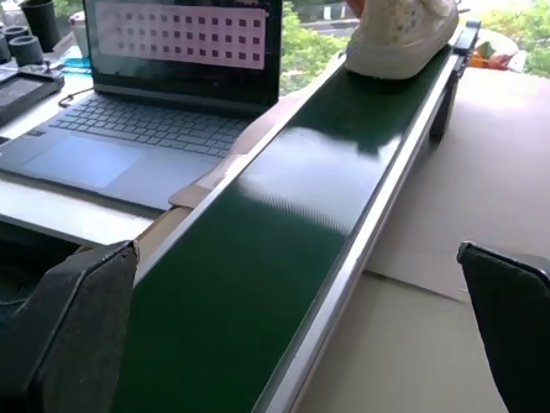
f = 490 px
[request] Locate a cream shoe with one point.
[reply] 401,21
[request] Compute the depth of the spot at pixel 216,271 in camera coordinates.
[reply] Roughly 8.7 inches
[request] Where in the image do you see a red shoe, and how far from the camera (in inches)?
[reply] Can't see any red shoe
